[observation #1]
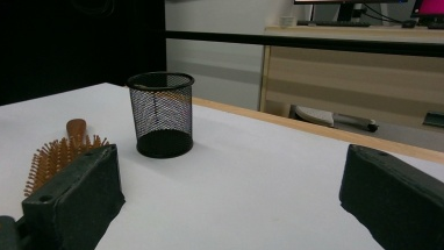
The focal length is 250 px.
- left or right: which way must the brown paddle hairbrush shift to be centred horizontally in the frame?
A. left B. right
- B
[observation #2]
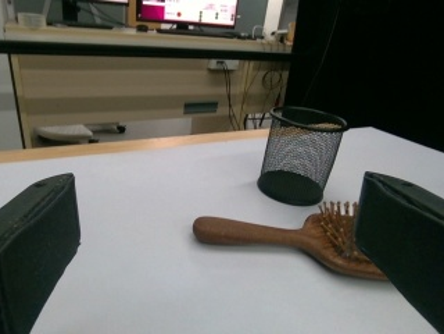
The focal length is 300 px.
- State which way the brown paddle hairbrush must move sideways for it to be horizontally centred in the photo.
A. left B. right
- A
